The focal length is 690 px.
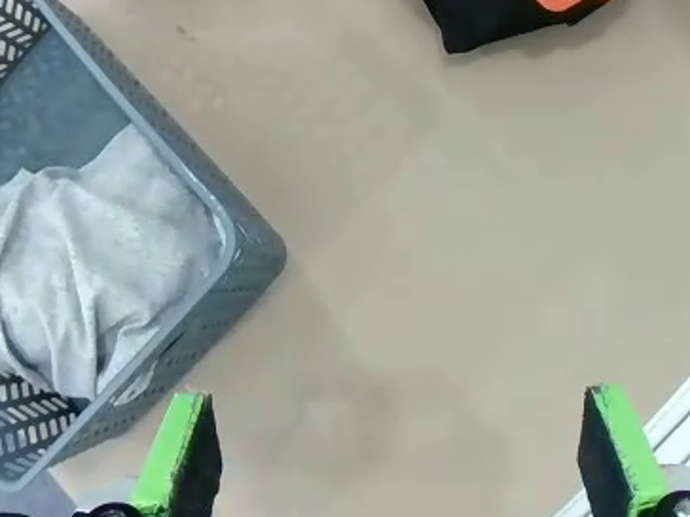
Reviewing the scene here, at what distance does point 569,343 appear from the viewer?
1.376ft

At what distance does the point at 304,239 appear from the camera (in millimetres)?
458

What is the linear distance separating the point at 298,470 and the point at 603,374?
212 mm

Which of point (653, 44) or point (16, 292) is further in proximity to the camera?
point (653, 44)

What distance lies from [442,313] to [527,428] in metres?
0.094

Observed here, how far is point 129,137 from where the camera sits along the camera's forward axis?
17.44 inches

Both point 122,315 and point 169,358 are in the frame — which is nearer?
point 122,315

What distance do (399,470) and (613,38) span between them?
322mm

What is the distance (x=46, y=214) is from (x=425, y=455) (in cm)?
28.1

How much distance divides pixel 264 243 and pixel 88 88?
0.694 feet

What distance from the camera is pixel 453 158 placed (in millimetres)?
439

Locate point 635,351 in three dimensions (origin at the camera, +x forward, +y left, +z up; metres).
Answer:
(0.410, -0.185, -0.063)

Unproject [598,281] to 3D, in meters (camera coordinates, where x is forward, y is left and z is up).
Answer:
(0.417, -0.161, -0.017)

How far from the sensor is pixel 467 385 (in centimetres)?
43.2

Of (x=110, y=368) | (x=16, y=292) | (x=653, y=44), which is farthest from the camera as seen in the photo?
(x=653, y=44)

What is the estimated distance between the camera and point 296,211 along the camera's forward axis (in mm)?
459

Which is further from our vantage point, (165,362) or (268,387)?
(268,387)

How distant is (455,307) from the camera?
435 millimetres

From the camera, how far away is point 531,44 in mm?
430

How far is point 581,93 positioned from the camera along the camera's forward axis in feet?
1.387

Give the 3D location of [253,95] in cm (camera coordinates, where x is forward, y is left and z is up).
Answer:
(46.9, 6.6, 11.4)

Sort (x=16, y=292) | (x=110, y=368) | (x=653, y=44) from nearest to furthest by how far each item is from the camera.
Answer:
1. (x=16, y=292)
2. (x=110, y=368)
3. (x=653, y=44)

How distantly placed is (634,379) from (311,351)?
21.2 cm
